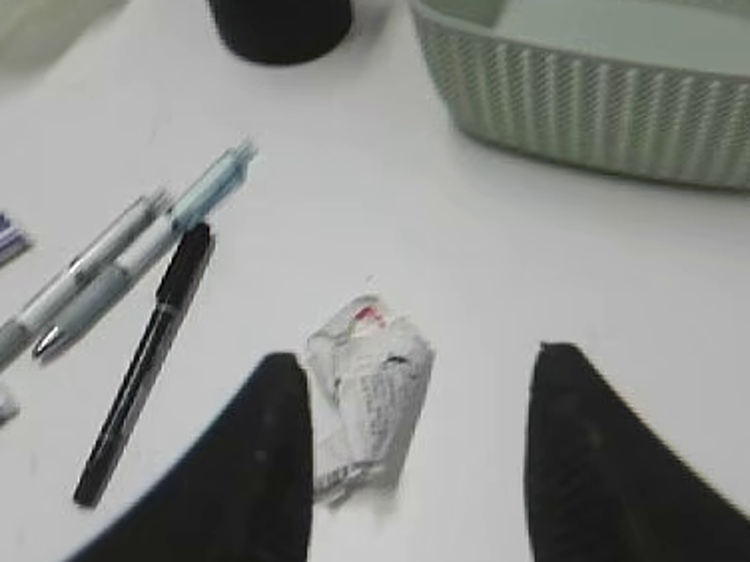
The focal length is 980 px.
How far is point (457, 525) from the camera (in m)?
0.368
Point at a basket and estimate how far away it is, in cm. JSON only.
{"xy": [651, 14], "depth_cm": 52.6}
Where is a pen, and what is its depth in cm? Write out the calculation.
Location: (180, 280)
Endpoints: (84, 507), (203, 224)
Apparent span = √((203 - 84)² + (507 - 224)²) = 307 px
Physical span ≈ 13.4 cm
Distance = focal length · physical span / apparent span = 980 · 13.4 / 307 = 42.8 cm
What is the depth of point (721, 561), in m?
0.075
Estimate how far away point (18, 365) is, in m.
0.423
